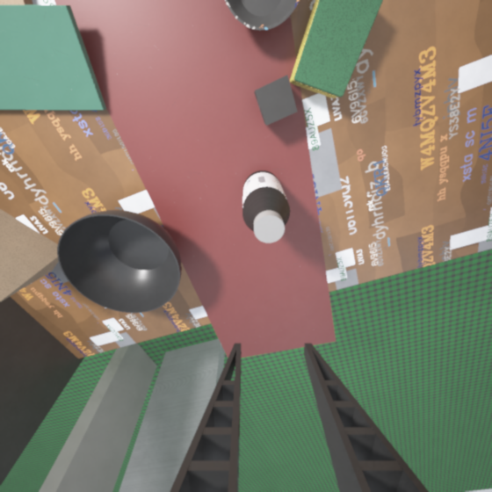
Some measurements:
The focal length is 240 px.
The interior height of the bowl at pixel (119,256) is 0.067 m.
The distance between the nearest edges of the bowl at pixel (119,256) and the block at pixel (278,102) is 0.189 m.
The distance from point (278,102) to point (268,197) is 0.112 m.
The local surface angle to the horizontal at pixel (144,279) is 49°.
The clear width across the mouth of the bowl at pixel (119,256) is 0.164 m.
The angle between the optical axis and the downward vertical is 29°.
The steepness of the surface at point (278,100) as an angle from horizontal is 0°.
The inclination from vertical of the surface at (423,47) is 90°.
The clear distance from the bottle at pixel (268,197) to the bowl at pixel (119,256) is 0.111 m.
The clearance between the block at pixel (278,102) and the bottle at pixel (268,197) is 0.059 m.
